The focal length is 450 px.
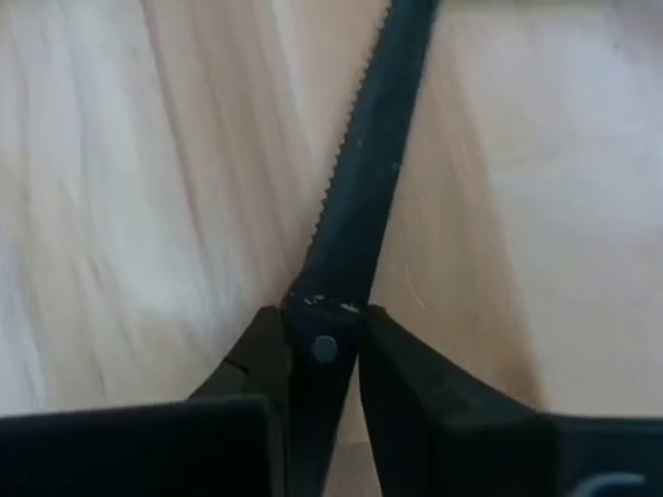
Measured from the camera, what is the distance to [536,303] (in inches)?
4.58

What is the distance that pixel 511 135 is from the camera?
0.389ft

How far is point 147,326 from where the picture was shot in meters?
0.109

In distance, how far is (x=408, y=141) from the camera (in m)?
0.116

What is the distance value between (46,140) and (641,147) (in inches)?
6.04

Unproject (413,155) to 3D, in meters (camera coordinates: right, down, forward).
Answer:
(0.021, -0.024, 0.116)

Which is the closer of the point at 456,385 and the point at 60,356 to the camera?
the point at 456,385

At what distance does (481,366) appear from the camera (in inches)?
4.50

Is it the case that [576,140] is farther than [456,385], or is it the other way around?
[576,140]

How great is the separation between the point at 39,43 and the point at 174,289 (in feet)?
0.243

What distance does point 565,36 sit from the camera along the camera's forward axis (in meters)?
0.121

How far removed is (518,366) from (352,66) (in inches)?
3.42

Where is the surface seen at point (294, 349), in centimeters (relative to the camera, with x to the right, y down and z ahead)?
(-0.7, 1.9, 8.1)

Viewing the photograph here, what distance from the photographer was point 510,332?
0.379 ft

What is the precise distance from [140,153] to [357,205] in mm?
57

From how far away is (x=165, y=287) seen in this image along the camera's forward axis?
11.0 centimetres

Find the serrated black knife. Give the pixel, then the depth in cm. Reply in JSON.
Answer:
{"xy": [358, 193], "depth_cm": 10.8}
